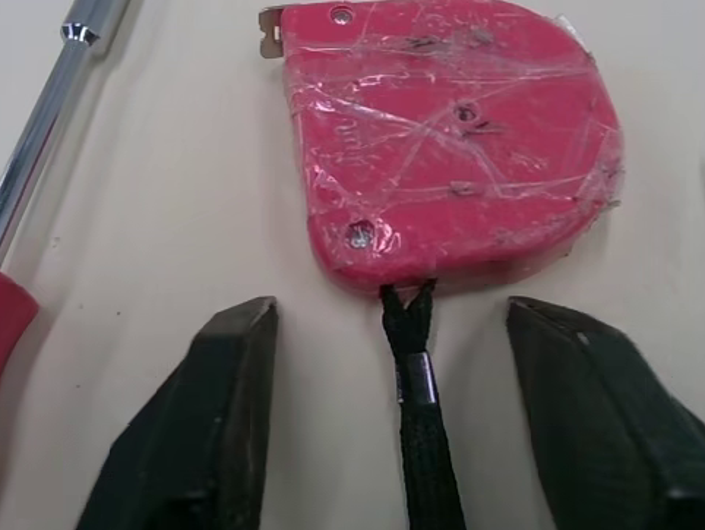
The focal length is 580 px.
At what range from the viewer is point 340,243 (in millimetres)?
94

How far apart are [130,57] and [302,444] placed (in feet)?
0.307

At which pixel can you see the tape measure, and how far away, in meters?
(454, 151), 0.099 meters

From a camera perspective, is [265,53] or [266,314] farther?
[265,53]

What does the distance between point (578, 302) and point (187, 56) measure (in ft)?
0.323

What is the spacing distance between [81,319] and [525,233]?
0.080m

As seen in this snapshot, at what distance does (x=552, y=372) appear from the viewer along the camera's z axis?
0.296 ft

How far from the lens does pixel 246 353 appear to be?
0.086 meters

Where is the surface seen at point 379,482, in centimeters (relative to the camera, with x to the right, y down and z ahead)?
(0.4, 3.5, 9.2)

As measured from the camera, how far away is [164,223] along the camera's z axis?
0.111 meters

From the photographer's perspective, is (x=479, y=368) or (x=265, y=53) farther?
(x=265, y=53)

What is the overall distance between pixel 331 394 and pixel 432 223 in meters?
0.034

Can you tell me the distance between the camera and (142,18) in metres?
0.133

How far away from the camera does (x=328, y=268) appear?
0.095 m

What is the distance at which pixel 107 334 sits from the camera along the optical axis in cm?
10.2

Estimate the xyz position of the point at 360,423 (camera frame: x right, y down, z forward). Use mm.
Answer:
(1, 26, 96)

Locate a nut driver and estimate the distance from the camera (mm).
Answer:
[22,188], 108 mm

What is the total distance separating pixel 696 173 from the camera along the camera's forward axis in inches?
4.60

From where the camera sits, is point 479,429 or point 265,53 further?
point 265,53
